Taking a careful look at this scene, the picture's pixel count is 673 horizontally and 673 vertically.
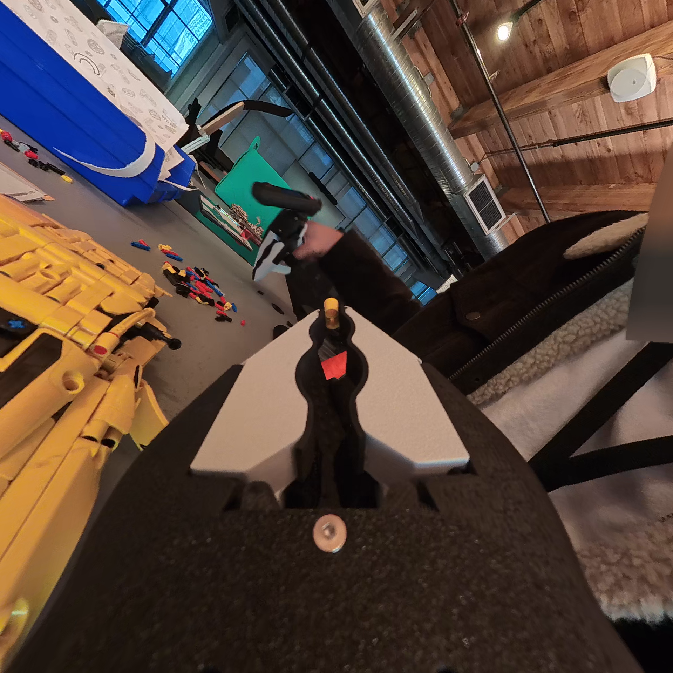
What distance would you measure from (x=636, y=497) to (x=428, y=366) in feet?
0.686

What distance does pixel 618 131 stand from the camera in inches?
95.04

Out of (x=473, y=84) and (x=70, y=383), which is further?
(x=473, y=84)

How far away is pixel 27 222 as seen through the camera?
168mm

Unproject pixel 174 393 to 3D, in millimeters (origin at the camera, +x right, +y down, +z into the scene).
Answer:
(-127, 44, 221)

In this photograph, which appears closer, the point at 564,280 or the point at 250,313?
the point at 564,280

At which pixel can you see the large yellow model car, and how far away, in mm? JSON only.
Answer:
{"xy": [54, 346], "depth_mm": 104}

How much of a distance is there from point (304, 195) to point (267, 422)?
0.521m

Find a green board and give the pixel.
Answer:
[251, 175]

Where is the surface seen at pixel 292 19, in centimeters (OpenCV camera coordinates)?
(-63.3, -456.3, 406.4)

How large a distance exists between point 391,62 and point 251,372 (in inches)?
156.39

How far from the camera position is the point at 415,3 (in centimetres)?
263.5

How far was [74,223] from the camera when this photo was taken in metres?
0.288

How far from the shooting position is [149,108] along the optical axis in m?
0.472

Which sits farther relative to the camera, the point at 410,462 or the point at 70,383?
the point at 70,383

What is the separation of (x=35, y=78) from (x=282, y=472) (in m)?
0.535

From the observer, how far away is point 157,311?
284mm

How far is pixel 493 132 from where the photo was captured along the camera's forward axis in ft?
11.636

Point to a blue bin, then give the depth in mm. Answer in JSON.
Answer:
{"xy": [73, 109], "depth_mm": 343}

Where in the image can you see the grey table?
(189, 236)

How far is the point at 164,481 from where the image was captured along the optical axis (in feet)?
0.201
